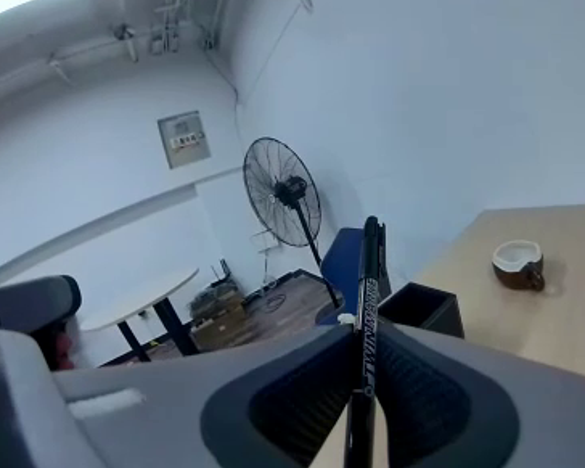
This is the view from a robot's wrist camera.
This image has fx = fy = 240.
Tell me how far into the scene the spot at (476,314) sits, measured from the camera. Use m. 0.37 m
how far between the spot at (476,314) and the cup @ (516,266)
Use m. 0.13 m
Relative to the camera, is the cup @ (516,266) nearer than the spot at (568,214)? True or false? true
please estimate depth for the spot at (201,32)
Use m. 2.55 m
